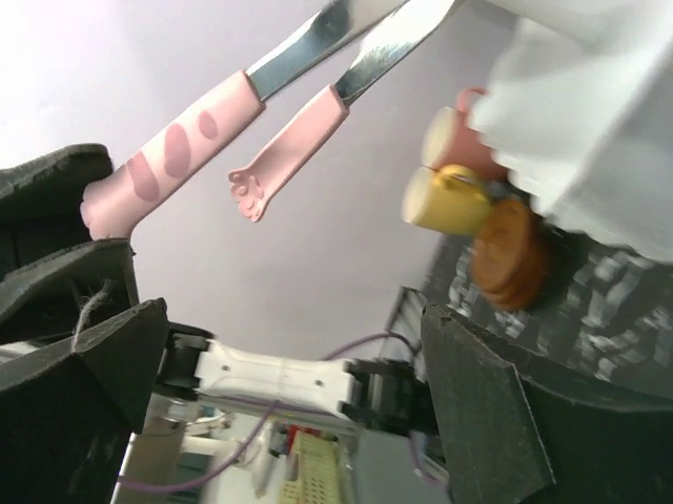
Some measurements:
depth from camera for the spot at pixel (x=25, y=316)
195mm.

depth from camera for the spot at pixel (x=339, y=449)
977mm.

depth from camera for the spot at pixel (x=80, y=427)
91mm.

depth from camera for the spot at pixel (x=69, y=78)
688mm.

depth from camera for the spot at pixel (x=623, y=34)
278mm.

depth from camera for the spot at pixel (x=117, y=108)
707mm.

